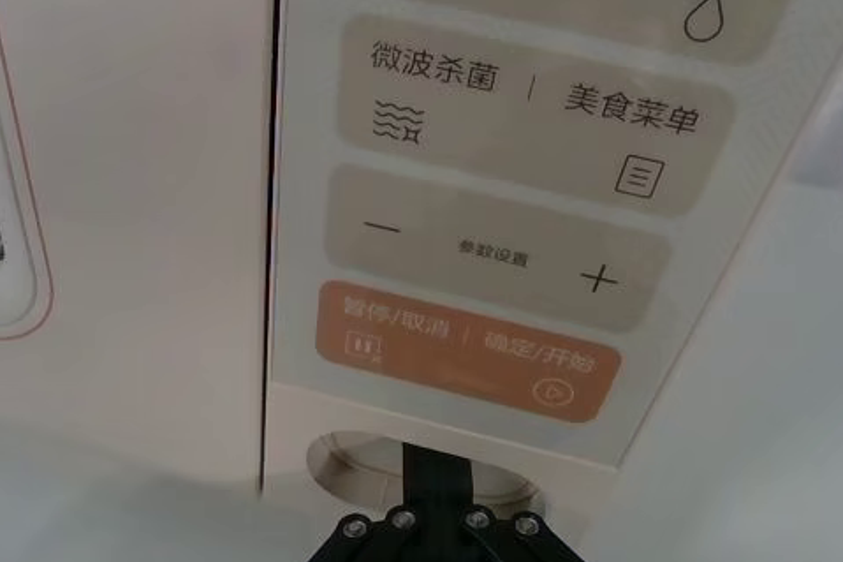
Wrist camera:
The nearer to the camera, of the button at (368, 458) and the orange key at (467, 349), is the orange key.
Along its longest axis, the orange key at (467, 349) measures 5.9 cm.
